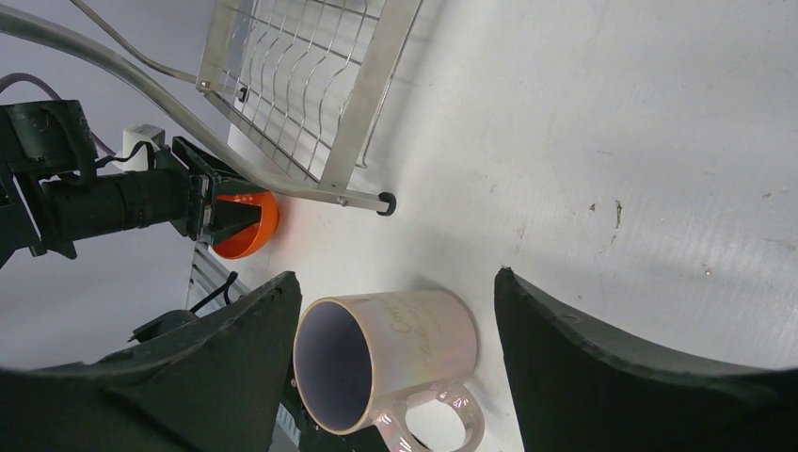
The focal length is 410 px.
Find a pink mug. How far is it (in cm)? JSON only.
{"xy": [395, 348], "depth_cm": 25.0}
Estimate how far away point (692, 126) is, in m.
0.235
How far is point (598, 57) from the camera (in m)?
0.274
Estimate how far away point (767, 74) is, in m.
0.214
